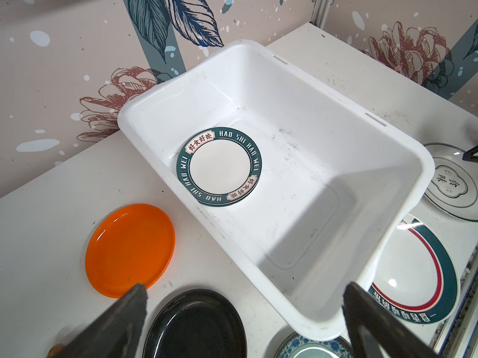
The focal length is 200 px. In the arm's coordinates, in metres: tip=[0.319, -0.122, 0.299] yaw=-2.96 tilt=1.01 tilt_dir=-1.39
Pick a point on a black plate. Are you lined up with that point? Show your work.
Black plate: pixel (196, 329)
Going straight down, the gripper lands at: (242, 303)
Offset right in the picture ~ -0.073 m
Offset up in the picture ~ -0.032 m
Picture right, in the arm's axes = (cos(yaw), sin(yaw)) = (cos(-2.96), sin(-2.96)) = (-0.984, -0.181)
Picture up, in the arm's axes = (-sin(yaw), cos(yaw)) = (0.181, -0.984)
Move = offset right * picture right + offset up * picture up = -0.073 * (-0.984, -0.181) + (-0.032) * (0.181, -0.984) = (0.066, 0.045) m
Goal = tip + move = (0.319, -0.122) + (0.066, 0.045) = (0.385, -0.077) m
Distance to move = sqrt(0.066**2 + 0.045**2) = 0.080 m
Lined up (within 0.02 m)? 0.080 >= 0.02, so no
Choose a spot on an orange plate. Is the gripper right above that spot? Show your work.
Orange plate: pixel (130, 248)
Going straight down, the gripper lands at: (242, 303)
Offset right in the picture ~ -0.204 m
Offset up in the picture ~ 0.083 m
Picture right, in the arm's axes = (cos(yaw), sin(yaw)) = (cos(-2.96), sin(-2.96)) = (-0.984, -0.181)
Picture up, in the arm's axes = (-sin(yaw), cos(yaw)) = (0.181, -0.984)
Move = offset right * picture right + offset up * picture up = -0.204 * (-0.984, -0.181) + 0.083 * (0.181, -0.984) = (0.216, -0.045) m
Goal = tip + move = (0.319, -0.122) + (0.216, -0.045) = (0.535, -0.167) m
Distance to move = sqrt(0.216**2 + (-0.045)**2) = 0.221 m
Lined up (within 0.02 m)? 0.221 >= 0.02, so no
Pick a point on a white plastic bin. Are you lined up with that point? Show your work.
White plastic bin: pixel (346, 174)
Going straight down, the gripper lands at: (242, 303)
Offset right in the picture ~ 0.221 m
Offset up in the picture ~ 0.217 m
Picture right, in the arm's axes = (cos(yaw), sin(yaw)) = (cos(-2.96), sin(-2.96)) = (-0.984, -0.181)
Picture up, in the arm's axes = (-sin(yaw), cos(yaw)) = (0.181, -0.984)
Move = offset right * picture right + offset up * picture up = 0.221 * (-0.984, -0.181) + 0.217 * (0.181, -0.984) = (-0.178, -0.254) m
Goal = tip + move = (0.319, -0.122) + (-0.178, -0.254) = (0.141, -0.376) m
Distance to move = sqrt((-0.178)**2 + (-0.254)**2) = 0.310 m
Lined up (within 0.02 m)? 0.310 >= 0.02, so no
